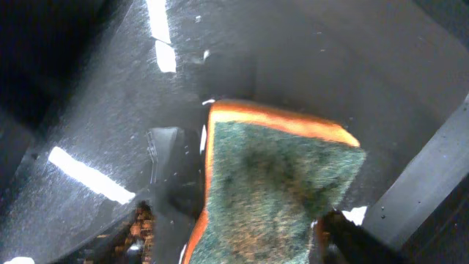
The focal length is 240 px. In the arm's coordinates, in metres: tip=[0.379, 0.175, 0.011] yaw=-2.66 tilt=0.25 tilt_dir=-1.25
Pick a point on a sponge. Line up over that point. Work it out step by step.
Sponge: at (286, 158)
Where the gripper would land: (232, 216)
Error right in the picture ≈ 0.017 m
Error up in the picture ≈ 0.028 m
Picture right, in the arm's axes = (cos(yaw), sin(yaw)) = (cos(-2.66), sin(-2.66)) = (-0.886, -0.463)
Picture up, in the arm's axes = (-sin(yaw), cos(yaw)) = (0.463, -0.886)
Move = error right × picture right + error up × picture up = 0.017 × (-0.886, -0.463) + 0.028 × (0.463, -0.886) = (-0.002, -0.033) m
New position = tip + move = (0.379, 0.175) + (-0.002, -0.033) = (0.377, 0.142) m
Length of the move = √((-0.002)² + (-0.033)²) = 0.033 m
Already lined up (within 0.02 m)? 0.033 ≥ 0.02, so no
